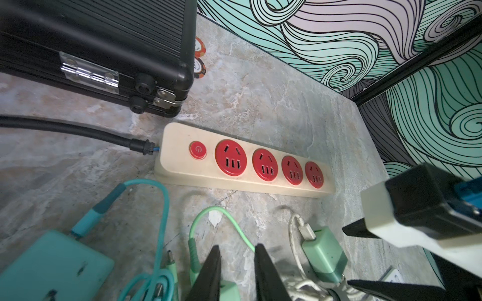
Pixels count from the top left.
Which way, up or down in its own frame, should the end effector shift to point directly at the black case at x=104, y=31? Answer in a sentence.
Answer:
To aim directly at the black case at x=104, y=31, the end effector must shift, in its own frame, up.
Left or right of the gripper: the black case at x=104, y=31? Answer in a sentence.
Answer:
To grasp the black case at x=104, y=31, the jaws have to slide left.
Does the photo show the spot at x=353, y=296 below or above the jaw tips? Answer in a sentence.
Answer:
The spot at x=353, y=296 appears below the jaw tips in the photo.
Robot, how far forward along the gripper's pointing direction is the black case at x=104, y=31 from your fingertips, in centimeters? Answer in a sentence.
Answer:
The axial distance from the jaws to the black case at x=104, y=31 is 7.8 cm.
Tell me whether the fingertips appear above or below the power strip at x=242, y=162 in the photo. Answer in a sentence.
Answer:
The fingertips appear below the power strip at x=242, y=162 in the photo.
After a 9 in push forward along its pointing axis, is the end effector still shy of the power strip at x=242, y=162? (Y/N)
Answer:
N
